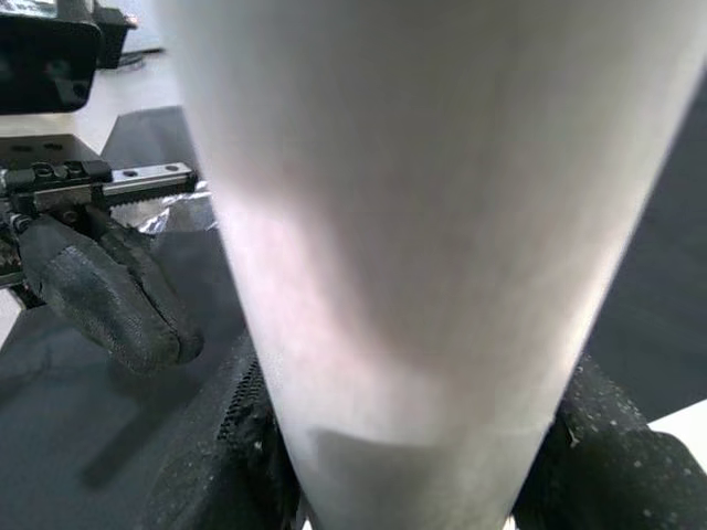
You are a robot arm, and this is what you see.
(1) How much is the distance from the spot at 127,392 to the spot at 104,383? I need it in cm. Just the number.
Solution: 1.6
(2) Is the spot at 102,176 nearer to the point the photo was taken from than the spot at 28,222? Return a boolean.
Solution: False
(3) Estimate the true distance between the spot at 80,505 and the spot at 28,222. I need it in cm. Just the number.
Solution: 12.8
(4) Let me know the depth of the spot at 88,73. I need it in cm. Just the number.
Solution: 16.5
